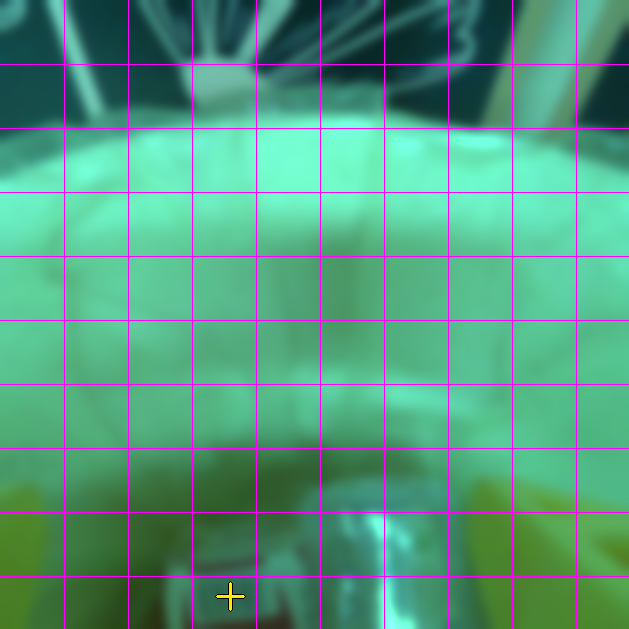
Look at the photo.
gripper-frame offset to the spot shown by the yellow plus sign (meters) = 0.007 left, 0.121 down and 0.071 forward
